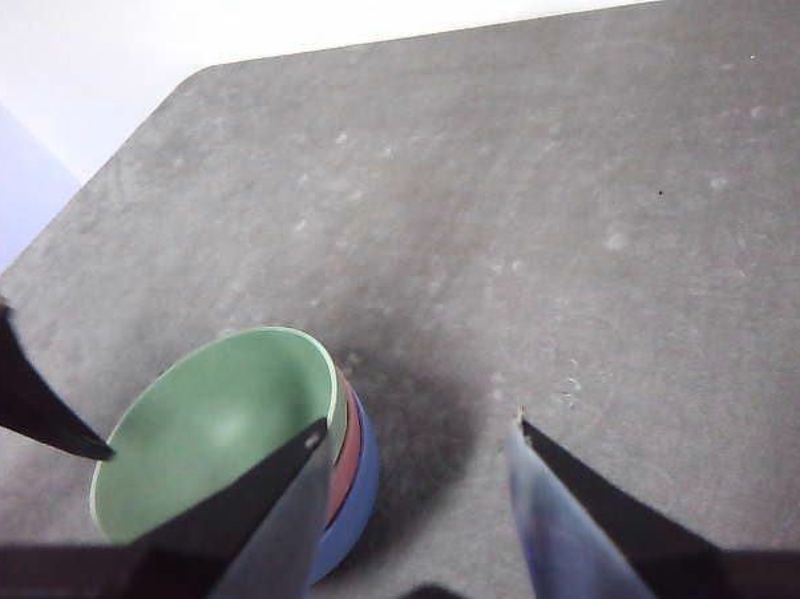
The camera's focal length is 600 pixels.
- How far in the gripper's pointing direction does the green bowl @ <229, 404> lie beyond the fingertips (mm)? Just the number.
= 239
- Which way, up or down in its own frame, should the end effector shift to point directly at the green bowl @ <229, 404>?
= down
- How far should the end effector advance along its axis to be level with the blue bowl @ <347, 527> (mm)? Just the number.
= 153
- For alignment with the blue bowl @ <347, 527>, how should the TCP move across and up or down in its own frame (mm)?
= left: 40, down: 157
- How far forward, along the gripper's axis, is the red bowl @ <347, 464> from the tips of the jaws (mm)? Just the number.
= 156
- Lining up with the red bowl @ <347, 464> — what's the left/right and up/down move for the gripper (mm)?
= left: 39, down: 118
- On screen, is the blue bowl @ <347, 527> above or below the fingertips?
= below
